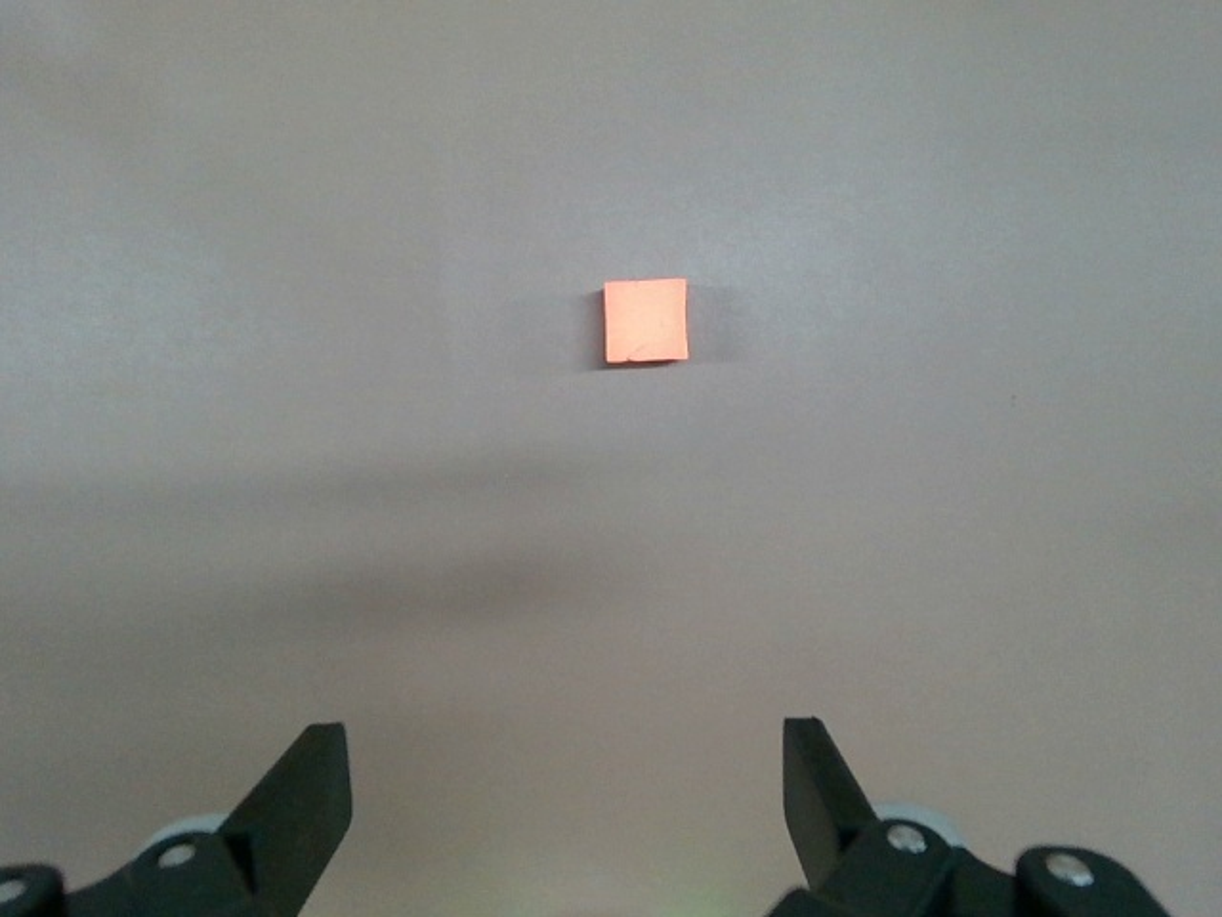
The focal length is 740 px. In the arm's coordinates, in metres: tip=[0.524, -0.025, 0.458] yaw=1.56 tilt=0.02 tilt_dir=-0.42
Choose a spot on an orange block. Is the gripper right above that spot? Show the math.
Orange block: at (644, 323)
Where the gripper would land: (602, 458)
Offset right in the picture ≈ 0.034 m
Offset up in the picture ≈ 0.107 m
Picture right, in the arm's axes = (cos(yaw), sin(yaw)) = (cos(1.56), sin(1.56)) = (0.011, 1.000)
Picture up, in the arm's axes = (-sin(yaw), cos(yaw)) = (-1.000, 0.011)
Move = offset right · picture right + offset up · picture up = 0.034 · (0.011, 1.000) + 0.107 · (-1.000, 0.011) = (-0.107, 0.035) m
Goal = tip + move = (0.524, -0.025) + (-0.107, 0.035) = (0.417, 0.010) m
Distance to move = √((-0.107)² + 0.035²) = 0.113 m
Lined up (within 0.02 m)? 0.113 ≥ 0.02, so no
